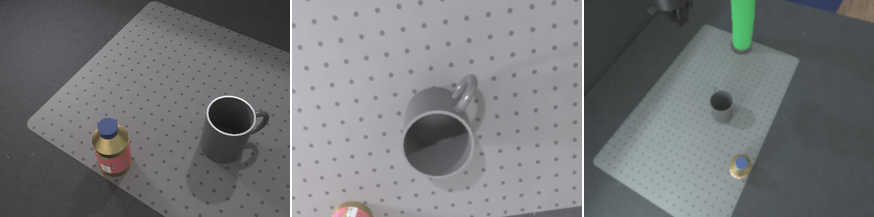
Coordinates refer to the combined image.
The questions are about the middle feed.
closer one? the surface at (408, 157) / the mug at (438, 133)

the surface at (408, 157)

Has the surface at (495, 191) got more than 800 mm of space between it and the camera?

no

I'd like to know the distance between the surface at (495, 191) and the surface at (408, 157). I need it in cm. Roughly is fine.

17 cm

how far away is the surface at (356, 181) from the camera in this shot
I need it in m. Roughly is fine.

0.48 m

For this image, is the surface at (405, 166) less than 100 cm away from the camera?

yes

